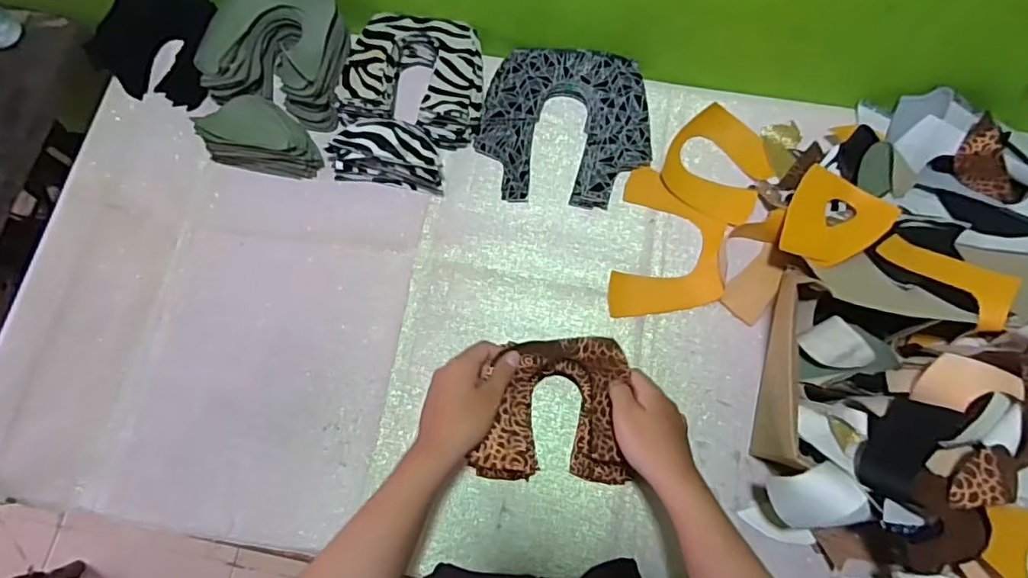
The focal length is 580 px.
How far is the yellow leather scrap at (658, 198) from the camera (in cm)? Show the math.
Edges: (648, 167), (648, 315)
Physical size ≈ 16.3 cm
Size in the image = 315 - 167 = 148 px
Distance from the camera = focal length × physical size / size in the image = 580 × 16.3 / 148 = 63.9 cm
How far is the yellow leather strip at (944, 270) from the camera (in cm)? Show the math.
Edges: (876, 251), (1014, 301)
Physical size ≈ 13.9 cm
Size in the image = √((1014 - 876)² + (301 - 251)²) = 147 px
Distance from the camera = focal length × physical size / size in the image = 580 × 13.9 / 147 = 54.8 cm
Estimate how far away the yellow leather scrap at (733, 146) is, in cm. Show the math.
Edges: (672, 139), (756, 202)
Physical size ≈ 12.0 cm
Size in the image = √((756 - 672)² + (202 - 139)²) = 105 px
Distance from the camera = focal length × physical size / size in the image = 580 × 12.0 / 105 = 66.3 cm
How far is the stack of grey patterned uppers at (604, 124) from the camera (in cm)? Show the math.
Edges: (474, 138), (650, 136)
Physical size ≈ 20.4 cm
Size in the image = √((650 - 474)² + (138 - 136)²) = 176 px
Distance from the camera = focal length × physical size / size in the image = 580 × 20.4 / 176 = 67.2 cm
